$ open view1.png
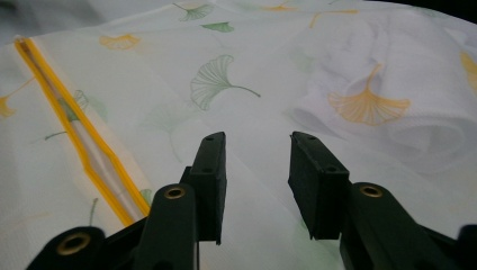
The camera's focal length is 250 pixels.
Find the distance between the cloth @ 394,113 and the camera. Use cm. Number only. 17.8
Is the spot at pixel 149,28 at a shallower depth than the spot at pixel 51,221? No
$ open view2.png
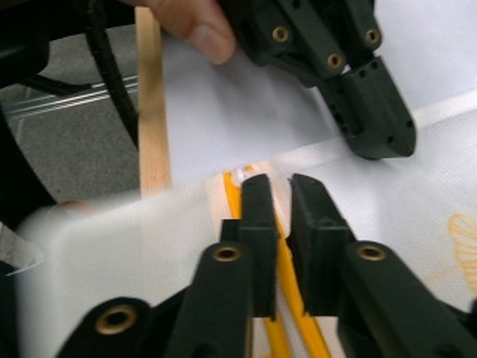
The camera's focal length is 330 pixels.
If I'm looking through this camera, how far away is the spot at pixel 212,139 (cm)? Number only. 15.9
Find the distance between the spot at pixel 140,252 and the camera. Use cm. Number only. 13.5
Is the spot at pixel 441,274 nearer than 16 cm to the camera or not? Yes
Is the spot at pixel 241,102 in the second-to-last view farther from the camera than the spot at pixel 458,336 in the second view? Yes
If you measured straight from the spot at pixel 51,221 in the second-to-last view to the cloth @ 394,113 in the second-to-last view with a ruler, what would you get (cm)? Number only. 24.1
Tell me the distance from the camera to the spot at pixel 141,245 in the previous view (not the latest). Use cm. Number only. 5.1
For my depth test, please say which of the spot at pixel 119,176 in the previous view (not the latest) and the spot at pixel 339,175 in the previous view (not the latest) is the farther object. spot at pixel 119,176 in the previous view (not the latest)
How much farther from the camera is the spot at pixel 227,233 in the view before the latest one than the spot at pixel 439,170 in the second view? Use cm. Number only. 2.2
